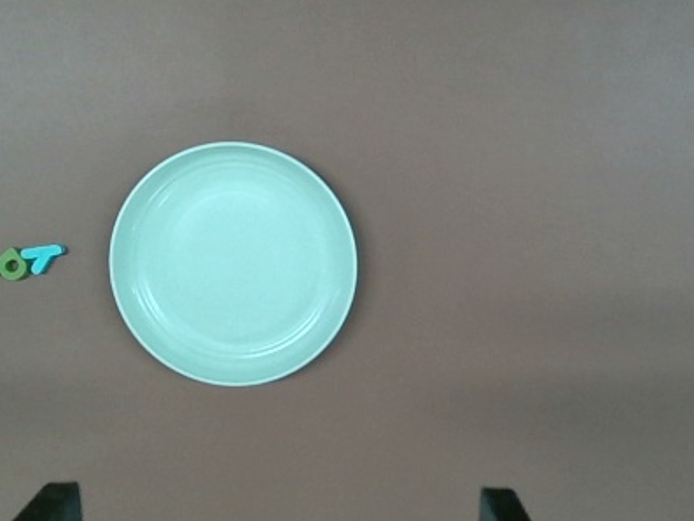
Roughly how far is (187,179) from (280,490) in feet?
0.926

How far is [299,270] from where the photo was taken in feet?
1.833

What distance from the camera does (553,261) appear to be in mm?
564

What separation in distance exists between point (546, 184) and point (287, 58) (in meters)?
0.233

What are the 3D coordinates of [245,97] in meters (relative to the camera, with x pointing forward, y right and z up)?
(0.543, -0.082, 0.132)

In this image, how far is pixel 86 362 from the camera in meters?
0.578

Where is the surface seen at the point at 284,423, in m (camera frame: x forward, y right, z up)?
(0.586, -0.055, -0.142)

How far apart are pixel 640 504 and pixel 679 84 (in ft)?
1.178

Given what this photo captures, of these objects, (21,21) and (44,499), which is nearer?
(44,499)

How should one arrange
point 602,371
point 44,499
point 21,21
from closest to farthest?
point 44,499 < point 21,21 < point 602,371

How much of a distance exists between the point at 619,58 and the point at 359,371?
33.1cm

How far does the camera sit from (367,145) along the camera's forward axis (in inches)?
21.62

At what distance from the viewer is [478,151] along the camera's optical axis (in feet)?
1.806

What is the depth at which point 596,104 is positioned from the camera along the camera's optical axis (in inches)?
21.45

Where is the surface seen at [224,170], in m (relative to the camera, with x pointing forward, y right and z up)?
(0.543, -0.099, 0.073)

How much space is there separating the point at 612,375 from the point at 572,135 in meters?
0.205

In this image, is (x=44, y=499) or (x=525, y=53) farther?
(x=525, y=53)

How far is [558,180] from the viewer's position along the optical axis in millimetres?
554

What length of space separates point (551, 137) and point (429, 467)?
0.299 metres

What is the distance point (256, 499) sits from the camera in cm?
59.7

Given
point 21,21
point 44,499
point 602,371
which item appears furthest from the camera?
point 602,371

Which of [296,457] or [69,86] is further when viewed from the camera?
[296,457]

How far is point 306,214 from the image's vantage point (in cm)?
54.9
